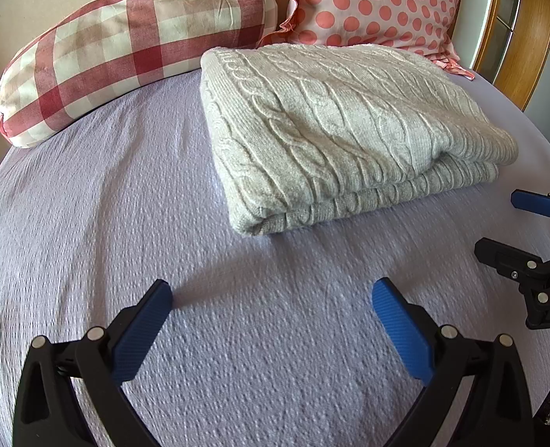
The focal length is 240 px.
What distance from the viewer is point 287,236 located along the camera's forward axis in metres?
0.127

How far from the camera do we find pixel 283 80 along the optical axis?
0.414ft

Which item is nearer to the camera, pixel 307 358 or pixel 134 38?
pixel 307 358

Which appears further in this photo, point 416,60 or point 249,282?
point 416,60

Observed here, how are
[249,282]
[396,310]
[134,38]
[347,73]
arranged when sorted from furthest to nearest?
[134,38]
[347,73]
[249,282]
[396,310]

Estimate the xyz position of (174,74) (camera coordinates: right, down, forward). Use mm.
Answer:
(-125, -184, 239)

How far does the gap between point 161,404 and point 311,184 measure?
0.423 ft

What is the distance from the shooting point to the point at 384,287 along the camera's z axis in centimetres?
9.9

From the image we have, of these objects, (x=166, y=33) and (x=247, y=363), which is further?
(x=166, y=33)

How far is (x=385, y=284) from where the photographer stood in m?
0.100

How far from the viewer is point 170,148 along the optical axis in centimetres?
16.7

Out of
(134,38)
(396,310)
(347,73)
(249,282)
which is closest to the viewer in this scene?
(396,310)

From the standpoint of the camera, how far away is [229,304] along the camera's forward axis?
10.7 cm

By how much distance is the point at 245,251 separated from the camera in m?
0.122

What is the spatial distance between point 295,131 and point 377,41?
349mm

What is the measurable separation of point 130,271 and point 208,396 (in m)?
0.078

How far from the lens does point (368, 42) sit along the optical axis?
29.2 centimetres

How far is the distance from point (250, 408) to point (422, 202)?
15.8 centimetres

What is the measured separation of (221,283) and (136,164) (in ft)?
0.390

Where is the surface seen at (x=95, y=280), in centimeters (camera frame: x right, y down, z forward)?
(-10.6, 3.4, 11.0)

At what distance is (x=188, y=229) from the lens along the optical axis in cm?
13.0

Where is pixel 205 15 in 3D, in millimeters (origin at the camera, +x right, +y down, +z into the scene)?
(-78, -232, 186)

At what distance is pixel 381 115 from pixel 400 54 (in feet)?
0.492
